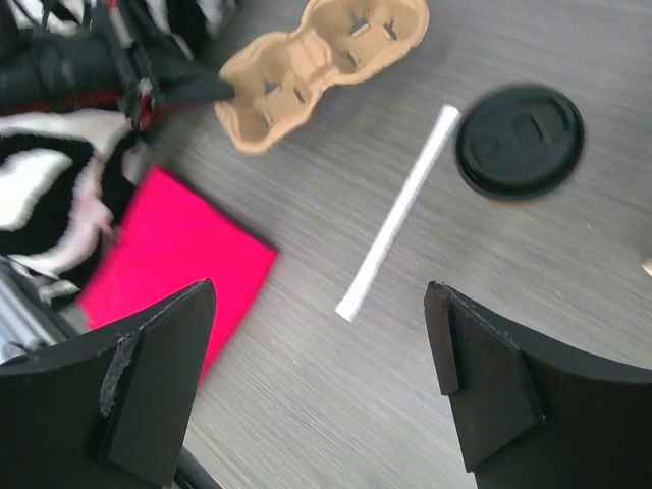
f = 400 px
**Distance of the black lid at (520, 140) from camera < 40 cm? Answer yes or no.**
yes

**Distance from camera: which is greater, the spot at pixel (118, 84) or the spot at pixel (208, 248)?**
spot at pixel (208, 248)

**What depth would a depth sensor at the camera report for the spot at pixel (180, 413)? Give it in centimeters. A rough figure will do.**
12

